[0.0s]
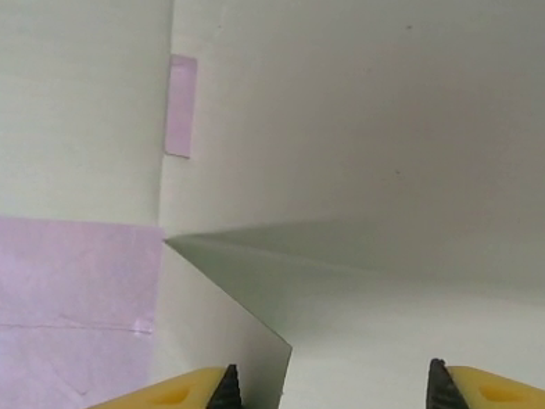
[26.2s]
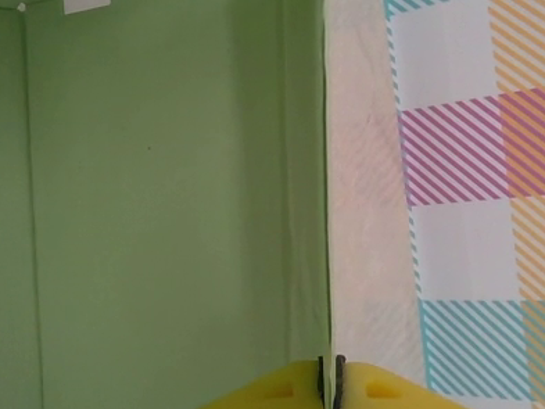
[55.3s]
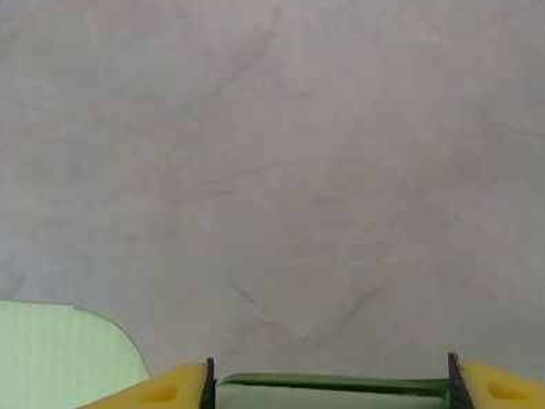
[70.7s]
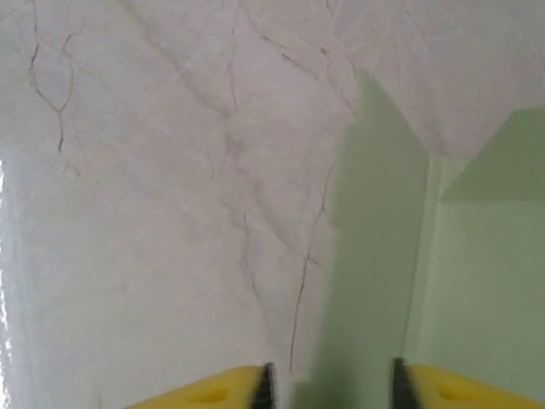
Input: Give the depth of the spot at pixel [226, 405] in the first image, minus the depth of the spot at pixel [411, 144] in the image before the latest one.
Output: -4.9in
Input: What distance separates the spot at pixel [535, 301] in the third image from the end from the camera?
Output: 17.2in
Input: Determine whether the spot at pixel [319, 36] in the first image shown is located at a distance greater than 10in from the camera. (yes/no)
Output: no
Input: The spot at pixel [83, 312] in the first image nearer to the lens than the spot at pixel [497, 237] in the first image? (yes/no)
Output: no
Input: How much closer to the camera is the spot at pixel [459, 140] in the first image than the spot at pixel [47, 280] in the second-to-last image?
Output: 8.9in
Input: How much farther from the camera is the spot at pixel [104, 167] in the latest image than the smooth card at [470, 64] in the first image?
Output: 1.5in
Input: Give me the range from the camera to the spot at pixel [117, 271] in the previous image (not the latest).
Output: 12.3in
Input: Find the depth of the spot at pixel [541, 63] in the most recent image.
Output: 6.6in
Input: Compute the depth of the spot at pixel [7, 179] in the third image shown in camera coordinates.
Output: 15.7in
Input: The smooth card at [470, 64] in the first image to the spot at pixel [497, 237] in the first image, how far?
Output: 1.7in
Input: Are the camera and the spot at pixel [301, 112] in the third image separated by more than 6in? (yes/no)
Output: yes
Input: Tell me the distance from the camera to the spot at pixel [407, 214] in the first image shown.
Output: 5.2in
